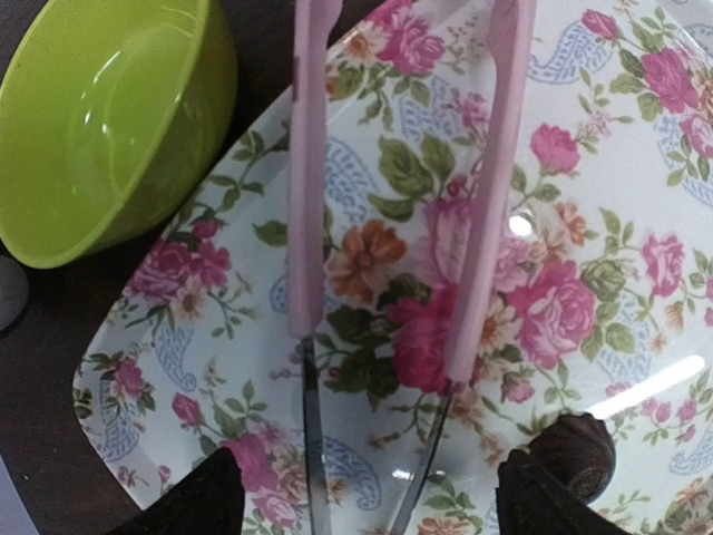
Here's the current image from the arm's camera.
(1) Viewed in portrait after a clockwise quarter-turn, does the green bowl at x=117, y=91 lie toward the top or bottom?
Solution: Top
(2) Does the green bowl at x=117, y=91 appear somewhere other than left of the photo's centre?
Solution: No
